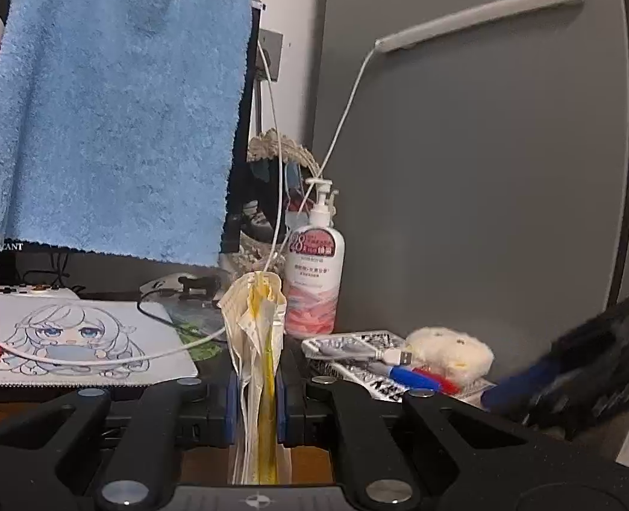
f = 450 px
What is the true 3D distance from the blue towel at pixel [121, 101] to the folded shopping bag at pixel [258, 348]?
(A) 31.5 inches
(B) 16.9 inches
(B)
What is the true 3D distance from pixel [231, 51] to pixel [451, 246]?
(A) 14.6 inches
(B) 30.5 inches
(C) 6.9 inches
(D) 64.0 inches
(A)
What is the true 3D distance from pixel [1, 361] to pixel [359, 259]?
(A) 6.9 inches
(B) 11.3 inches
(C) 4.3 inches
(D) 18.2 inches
(D)
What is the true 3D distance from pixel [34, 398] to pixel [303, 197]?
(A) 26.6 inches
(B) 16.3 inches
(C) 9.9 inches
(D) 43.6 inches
(B)
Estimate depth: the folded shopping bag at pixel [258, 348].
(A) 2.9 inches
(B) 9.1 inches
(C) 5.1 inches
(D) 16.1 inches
(C)
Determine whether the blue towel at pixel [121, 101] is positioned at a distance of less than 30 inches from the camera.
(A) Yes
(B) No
(A)
